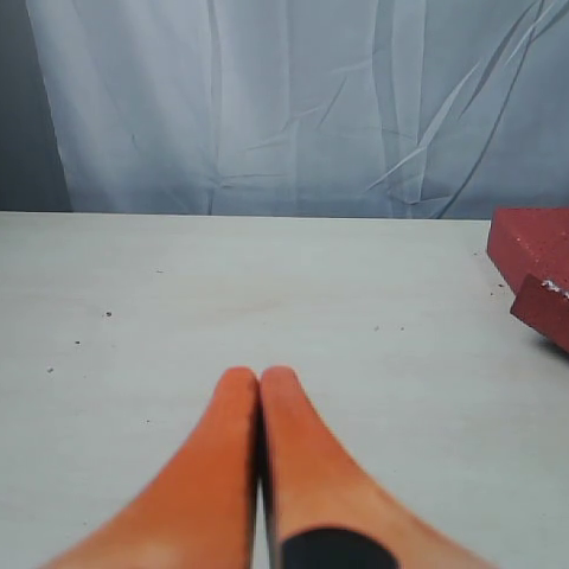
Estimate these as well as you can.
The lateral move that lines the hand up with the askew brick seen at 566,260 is 255 millimeters right.
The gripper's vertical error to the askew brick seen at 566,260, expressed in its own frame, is 99 millimeters down.
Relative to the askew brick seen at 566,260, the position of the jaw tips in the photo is lower.
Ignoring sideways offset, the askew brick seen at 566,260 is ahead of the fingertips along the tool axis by 349 millimeters.
